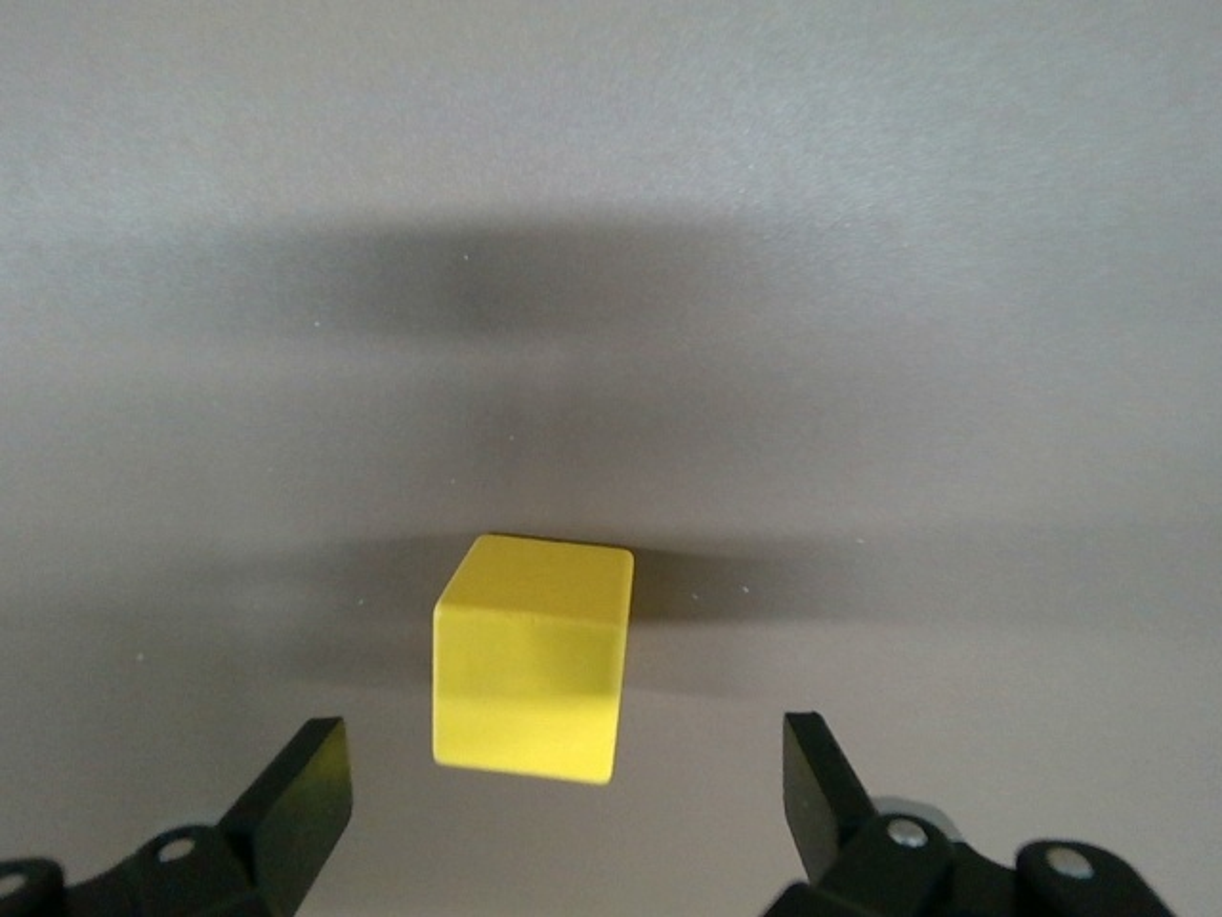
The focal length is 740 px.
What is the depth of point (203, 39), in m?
0.20
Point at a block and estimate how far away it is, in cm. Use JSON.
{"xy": [531, 658], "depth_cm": 19.6}
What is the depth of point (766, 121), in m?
0.20
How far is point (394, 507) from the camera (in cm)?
23.5
